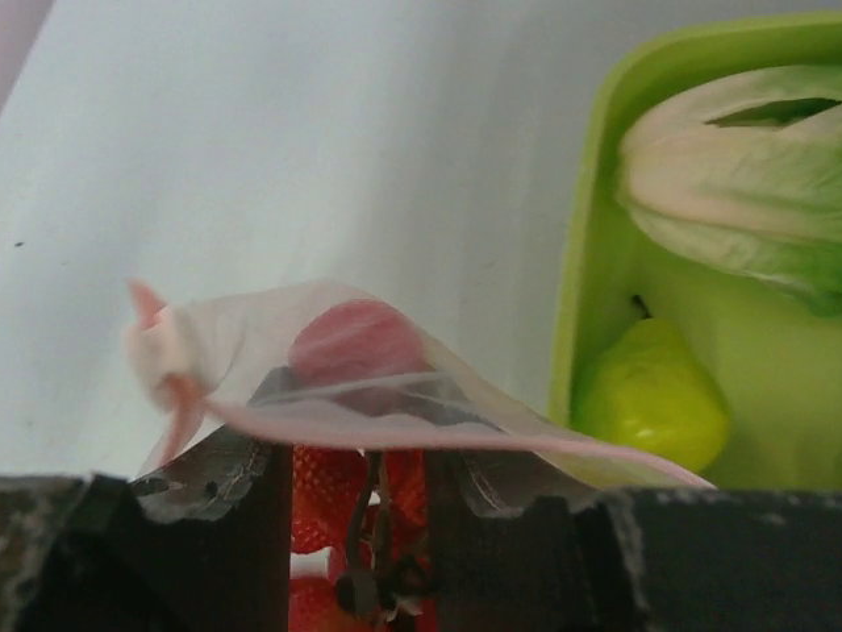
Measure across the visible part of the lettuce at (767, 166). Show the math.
Physical size ≈ 11.0 cm
Opposite edges: (767, 67), (767, 281)
Size in the image = 281 - 67 = 214 px
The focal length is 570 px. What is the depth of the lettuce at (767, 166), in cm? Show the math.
Distance = focal length × physical size / size in the image = 570 × 11.0 / 214 = 29.3 cm
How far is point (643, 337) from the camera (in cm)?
30.1
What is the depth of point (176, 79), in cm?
49.8
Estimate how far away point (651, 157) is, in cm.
29.9
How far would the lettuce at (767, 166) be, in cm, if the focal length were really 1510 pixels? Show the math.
Distance = focal length × physical size / size in the image = 1510 × 11.0 / 214 = 77.6 cm
